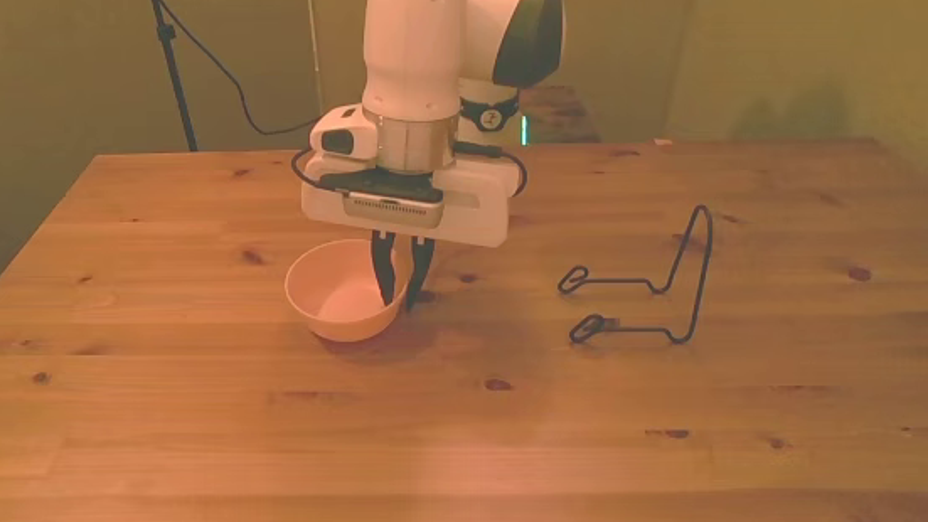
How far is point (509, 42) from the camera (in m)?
0.590
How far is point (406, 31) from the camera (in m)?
0.522
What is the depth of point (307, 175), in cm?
62.5
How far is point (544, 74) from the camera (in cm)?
61.4
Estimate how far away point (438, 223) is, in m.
0.619
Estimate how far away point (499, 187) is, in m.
0.590
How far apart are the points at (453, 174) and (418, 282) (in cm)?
12.8
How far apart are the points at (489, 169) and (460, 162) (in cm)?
2.7
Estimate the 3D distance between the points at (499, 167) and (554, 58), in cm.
11.2
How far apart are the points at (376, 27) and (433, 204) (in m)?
0.171
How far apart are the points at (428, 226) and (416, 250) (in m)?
0.035
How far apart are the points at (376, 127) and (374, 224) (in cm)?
11.0
